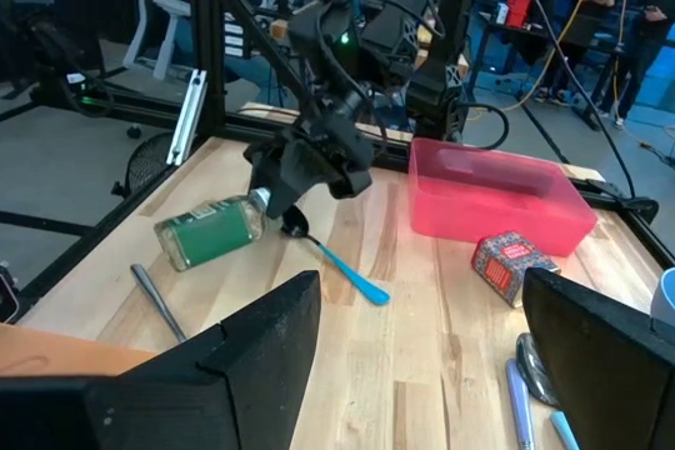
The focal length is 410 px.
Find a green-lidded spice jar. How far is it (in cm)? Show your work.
Location: (204, 233)
Edge pixels: (209, 204), (227, 252)
Apparent size = √((227 - 209)² + (252 - 204)²) = 51 px
Actual size ≈ 5.0 cm
Depth = focal length · actual size / apparent size = 410 · 5.0 / 51 = 40.2 cm
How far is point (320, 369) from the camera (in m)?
0.353
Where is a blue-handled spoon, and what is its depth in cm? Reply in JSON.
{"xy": [296, 224], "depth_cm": 48.9}
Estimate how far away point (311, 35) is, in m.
0.385
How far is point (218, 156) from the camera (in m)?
0.616
